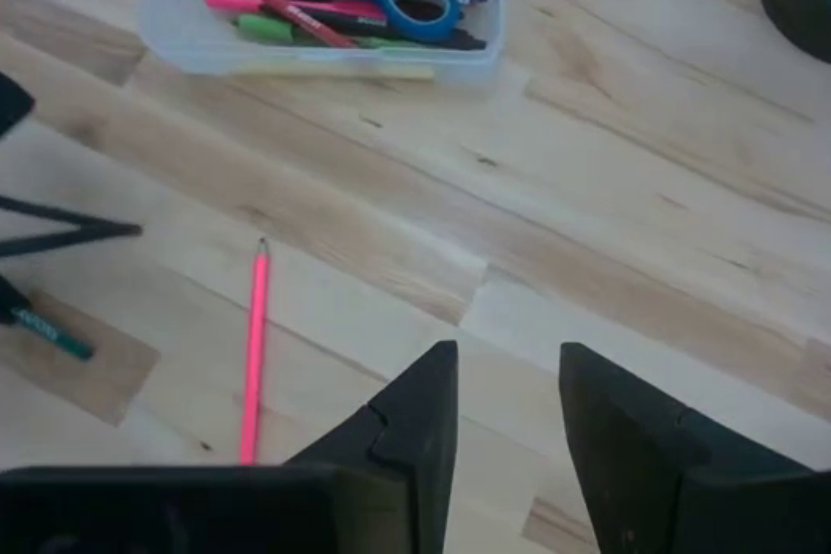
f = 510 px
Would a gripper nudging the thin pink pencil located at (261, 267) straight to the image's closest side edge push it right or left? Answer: left
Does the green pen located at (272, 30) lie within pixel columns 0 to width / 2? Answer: yes
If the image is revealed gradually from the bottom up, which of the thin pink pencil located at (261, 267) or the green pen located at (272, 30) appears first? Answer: the thin pink pencil
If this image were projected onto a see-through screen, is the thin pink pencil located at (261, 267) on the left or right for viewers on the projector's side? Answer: left
